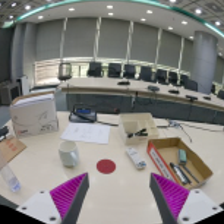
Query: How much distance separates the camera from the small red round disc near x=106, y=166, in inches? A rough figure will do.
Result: about 22 in
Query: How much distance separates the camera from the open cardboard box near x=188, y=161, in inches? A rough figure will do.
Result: about 23 in
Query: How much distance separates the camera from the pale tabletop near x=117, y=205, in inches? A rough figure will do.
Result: about 15 in
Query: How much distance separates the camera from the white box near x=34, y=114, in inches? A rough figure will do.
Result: about 26 in
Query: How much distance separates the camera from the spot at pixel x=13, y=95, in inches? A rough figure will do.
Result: about 122 in
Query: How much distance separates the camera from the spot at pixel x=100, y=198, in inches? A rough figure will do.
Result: about 16 in
